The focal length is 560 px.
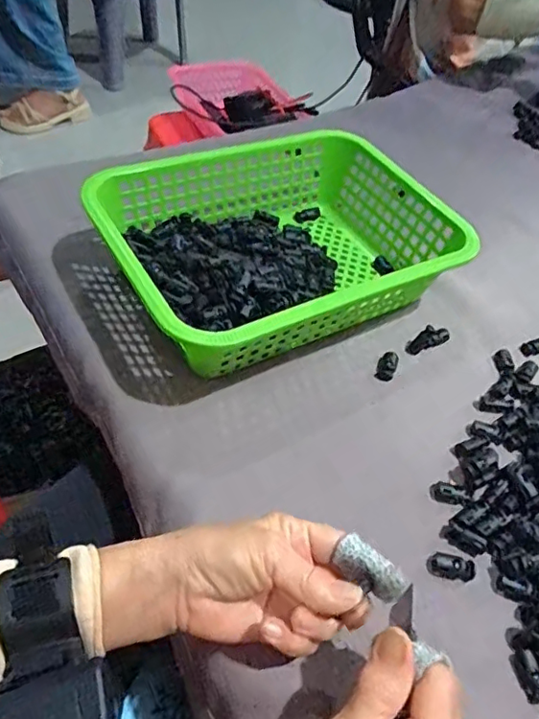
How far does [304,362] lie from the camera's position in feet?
1.563

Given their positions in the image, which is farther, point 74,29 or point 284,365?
point 74,29

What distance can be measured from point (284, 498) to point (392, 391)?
0.133 m

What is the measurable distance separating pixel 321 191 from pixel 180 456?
0.353 metres

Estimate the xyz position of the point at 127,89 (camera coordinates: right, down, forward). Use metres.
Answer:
(-0.439, -0.831, 1.723)

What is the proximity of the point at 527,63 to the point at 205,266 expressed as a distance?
2.543ft

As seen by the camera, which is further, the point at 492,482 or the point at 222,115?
the point at 222,115

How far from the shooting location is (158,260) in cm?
49.7

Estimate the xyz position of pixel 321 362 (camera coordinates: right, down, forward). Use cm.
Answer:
(4.5, 0.3, 47.7)

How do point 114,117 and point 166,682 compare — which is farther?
point 114,117

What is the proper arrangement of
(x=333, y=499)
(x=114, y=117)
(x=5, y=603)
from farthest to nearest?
(x=114, y=117) > (x=333, y=499) > (x=5, y=603)

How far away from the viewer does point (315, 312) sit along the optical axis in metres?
0.408

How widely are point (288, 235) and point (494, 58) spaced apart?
650 millimetres

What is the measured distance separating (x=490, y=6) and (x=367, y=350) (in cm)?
60.6

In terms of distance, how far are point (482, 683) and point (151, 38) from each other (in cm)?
215.0

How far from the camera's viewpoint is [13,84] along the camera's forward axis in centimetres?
152.1

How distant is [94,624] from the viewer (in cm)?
28.6

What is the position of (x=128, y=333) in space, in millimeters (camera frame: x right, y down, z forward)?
(-118, -22, 469)

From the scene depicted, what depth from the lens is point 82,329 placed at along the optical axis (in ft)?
1.510

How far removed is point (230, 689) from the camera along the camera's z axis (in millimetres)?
323

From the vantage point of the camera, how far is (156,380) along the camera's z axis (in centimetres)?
44.4

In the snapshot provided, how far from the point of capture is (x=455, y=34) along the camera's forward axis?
2.986ft

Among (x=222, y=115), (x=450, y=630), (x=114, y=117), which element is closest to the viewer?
(x=450, y=630)
